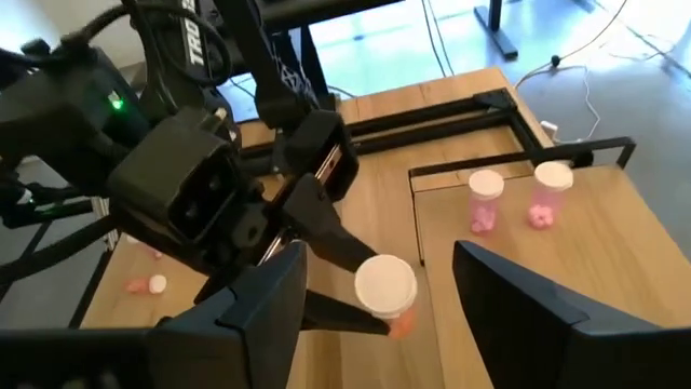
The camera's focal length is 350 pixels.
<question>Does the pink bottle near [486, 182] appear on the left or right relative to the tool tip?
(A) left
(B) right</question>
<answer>(B) right</answer>
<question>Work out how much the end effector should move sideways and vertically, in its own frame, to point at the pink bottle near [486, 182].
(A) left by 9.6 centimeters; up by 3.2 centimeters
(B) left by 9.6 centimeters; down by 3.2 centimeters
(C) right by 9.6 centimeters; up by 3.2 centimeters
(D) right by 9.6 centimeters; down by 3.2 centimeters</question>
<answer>(D) right by 9.6 centimeters; down by 3.2 centimeters</answer>
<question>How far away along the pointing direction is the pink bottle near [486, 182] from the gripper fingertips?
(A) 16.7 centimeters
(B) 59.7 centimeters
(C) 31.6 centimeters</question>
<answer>(A) 16.7 centimeters</answer>
